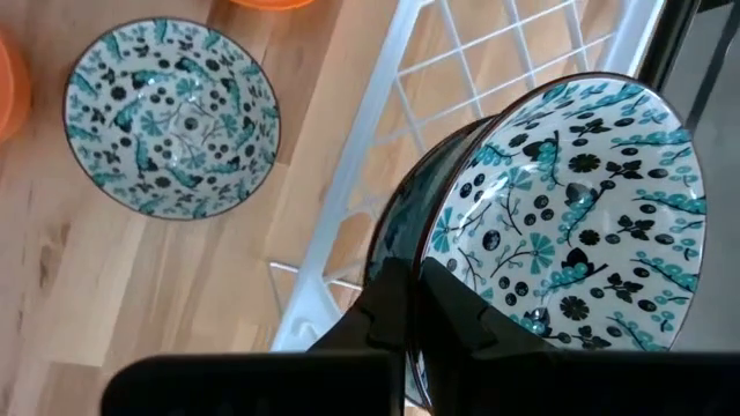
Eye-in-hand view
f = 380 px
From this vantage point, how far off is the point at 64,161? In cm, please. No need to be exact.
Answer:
26
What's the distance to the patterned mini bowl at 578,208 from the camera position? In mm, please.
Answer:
158
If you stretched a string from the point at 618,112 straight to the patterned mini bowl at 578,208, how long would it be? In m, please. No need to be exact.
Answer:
0.04
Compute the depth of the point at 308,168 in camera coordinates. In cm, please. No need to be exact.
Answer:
31
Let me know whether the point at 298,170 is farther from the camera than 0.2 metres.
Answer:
yes
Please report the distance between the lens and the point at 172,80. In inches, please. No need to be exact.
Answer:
10
